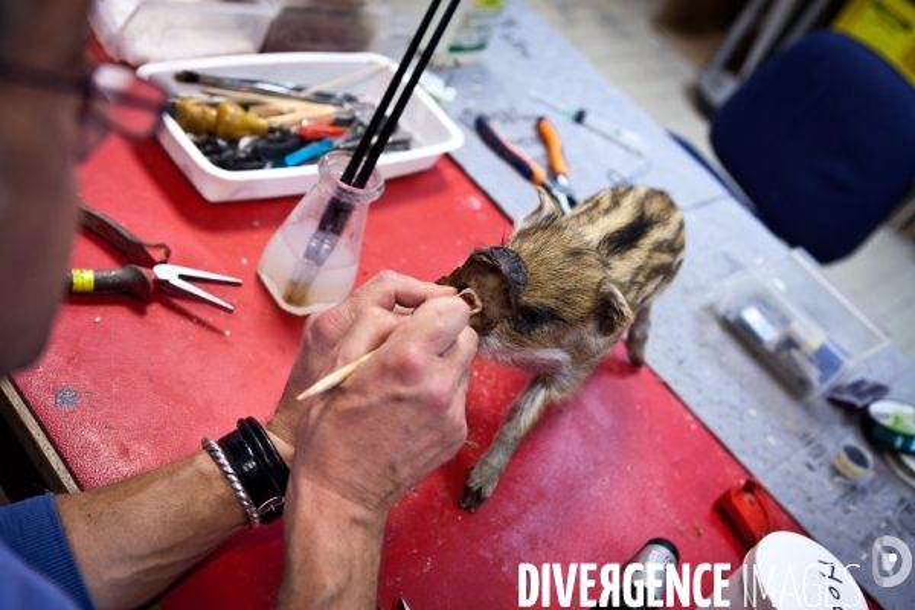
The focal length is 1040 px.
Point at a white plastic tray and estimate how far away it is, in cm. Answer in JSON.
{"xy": [299, 72], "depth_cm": 93.1}
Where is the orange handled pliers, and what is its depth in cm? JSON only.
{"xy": [529, 163], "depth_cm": 98.2}
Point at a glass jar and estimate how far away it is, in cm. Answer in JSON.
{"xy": [319, 241], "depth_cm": 75.8}
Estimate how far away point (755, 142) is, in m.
1.230
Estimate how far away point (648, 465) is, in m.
0.812
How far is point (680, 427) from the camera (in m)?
0.849
